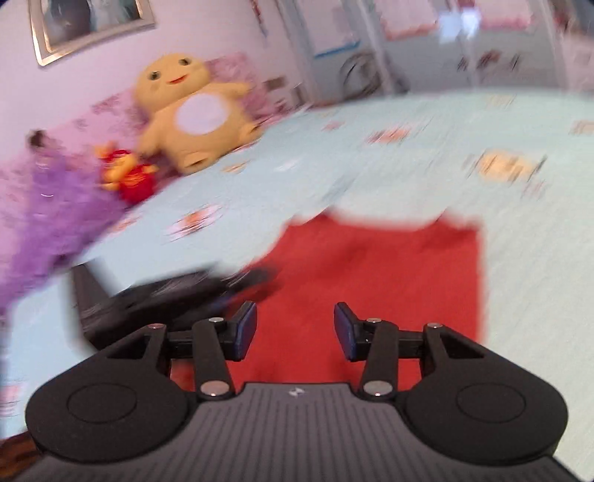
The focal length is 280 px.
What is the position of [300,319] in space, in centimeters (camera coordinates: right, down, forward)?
(0.1, 6.2, 22.1)

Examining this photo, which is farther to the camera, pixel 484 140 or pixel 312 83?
pixel 312 83

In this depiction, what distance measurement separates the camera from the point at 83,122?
85.2 centimetres

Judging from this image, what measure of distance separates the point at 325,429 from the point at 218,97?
1.260m

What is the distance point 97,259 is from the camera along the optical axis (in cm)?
57.9

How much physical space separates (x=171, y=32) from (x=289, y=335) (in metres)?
1.809

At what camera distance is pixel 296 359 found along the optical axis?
0.191 m

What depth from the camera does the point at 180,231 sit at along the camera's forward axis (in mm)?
517

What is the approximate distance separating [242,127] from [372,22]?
1.417 meters

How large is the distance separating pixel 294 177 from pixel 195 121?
2.364 ft

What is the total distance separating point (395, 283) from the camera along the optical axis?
21.7 cm

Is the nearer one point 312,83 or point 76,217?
point 76,217

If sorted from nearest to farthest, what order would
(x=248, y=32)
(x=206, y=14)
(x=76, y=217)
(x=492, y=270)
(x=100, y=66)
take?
(x=492, y=270), (x=76, y=217), (x=100, y=66), (x=206, y=14), (x=248, y=32)

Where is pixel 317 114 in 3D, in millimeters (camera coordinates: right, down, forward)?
(87, -591, 1176)

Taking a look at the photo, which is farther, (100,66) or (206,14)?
(206,14)

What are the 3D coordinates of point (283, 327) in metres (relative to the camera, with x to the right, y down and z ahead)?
(-0.013, 0.069, 0.220)

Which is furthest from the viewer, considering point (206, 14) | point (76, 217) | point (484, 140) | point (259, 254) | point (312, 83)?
point (312, 83)

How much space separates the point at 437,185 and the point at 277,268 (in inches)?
9.52

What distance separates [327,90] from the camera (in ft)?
6.831

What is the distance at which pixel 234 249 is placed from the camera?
1.251 ft

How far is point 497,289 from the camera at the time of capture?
7.18 inches

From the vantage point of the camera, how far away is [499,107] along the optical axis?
555 millimetres

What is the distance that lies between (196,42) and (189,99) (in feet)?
2.414
